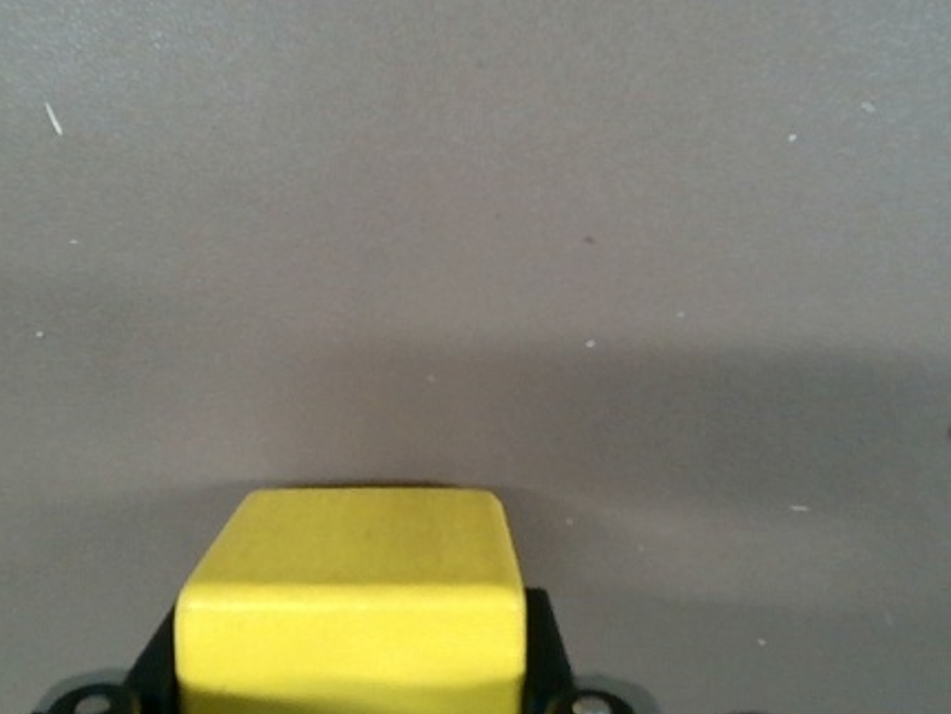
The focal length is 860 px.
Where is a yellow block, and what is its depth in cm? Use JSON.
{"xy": [350, 620], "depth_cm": 12.1}
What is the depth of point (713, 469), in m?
0.173
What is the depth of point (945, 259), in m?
0.165
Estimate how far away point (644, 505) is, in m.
0.174
